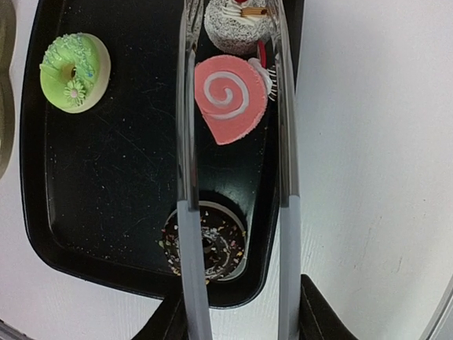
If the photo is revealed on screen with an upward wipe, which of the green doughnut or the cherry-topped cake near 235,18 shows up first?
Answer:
the green doughnut
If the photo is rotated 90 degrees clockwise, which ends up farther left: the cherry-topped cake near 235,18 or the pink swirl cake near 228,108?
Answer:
the pink swirl cake
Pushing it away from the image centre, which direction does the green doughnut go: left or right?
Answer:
left
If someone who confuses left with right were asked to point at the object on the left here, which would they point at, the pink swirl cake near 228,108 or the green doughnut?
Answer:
the pink swirl cake
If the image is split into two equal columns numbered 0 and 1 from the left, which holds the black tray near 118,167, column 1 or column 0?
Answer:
column 0
